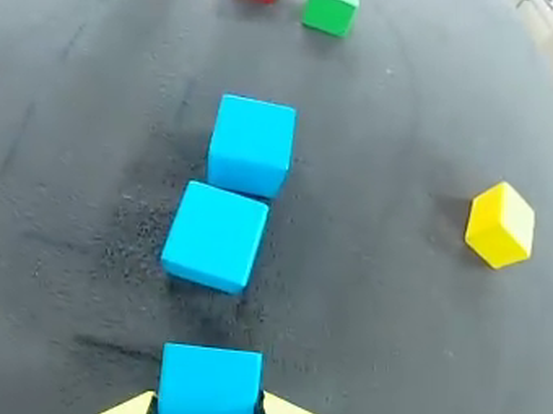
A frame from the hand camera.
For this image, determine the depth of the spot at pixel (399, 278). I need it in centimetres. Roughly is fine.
That's 16 centimetres.
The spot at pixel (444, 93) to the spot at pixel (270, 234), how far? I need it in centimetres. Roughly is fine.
It's about 17 centimetres.
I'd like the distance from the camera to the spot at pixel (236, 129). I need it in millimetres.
131 millimetres or so.
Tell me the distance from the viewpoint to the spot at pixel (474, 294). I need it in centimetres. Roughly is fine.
Around 17 centimetres.
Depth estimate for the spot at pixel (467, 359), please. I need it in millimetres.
Approximately 151 millimetres.
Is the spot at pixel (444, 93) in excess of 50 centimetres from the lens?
No.
